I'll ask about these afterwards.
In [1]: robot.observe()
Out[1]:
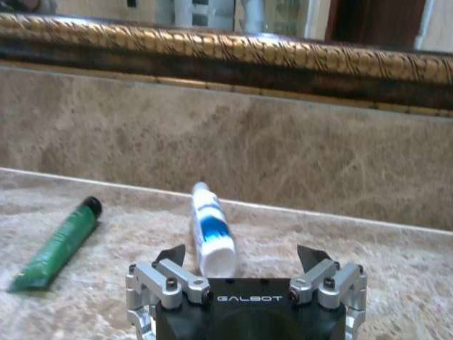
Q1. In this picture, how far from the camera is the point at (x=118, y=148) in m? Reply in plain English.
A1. 0.363m.

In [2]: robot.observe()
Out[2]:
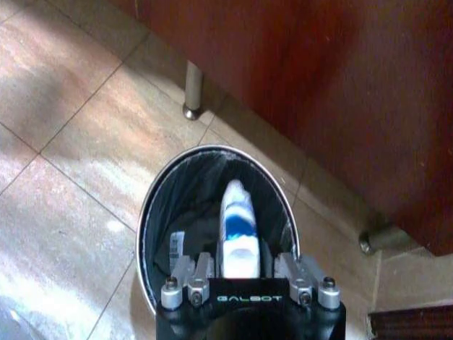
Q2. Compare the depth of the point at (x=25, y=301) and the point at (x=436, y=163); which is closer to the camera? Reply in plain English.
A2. The point at (x=436, y=163) is in front.

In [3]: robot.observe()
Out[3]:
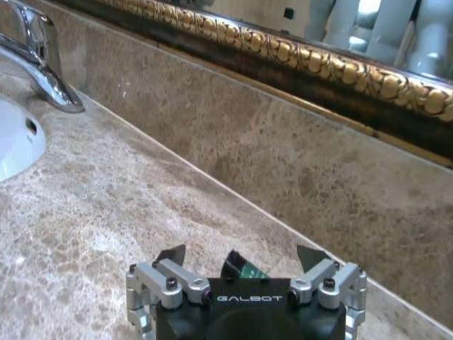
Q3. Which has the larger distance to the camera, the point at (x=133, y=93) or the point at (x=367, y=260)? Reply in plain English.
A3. My answer is the point at (x=133, y=93).

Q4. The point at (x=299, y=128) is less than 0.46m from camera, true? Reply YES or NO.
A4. YES

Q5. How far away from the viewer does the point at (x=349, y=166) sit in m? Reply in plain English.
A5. That's 0.278m.

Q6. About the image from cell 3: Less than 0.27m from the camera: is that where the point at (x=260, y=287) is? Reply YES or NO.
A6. YES

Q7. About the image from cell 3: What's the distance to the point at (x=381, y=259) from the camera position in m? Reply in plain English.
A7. Looks like 0.274m.

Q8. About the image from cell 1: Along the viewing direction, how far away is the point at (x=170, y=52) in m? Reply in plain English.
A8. Approximately 0.313m.

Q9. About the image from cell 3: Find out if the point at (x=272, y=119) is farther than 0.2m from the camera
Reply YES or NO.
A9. YES

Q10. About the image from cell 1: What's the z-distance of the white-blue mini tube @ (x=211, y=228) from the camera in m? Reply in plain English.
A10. I'd estimate 0.232m.

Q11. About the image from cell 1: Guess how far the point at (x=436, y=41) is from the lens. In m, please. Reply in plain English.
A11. I'd say 0.564m.

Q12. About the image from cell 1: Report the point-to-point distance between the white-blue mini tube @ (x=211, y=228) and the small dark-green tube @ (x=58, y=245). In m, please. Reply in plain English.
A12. approx 0.150m

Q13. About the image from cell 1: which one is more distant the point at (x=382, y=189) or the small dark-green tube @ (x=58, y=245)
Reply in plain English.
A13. Looks like the point at (x=382, y=189).

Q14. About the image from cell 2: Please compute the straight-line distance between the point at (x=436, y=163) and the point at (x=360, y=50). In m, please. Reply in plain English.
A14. Roughly 0.206m in a straight line.

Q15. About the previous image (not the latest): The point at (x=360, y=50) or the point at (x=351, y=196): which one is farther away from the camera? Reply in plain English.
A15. The more distant is the point at (x=351, y=196).

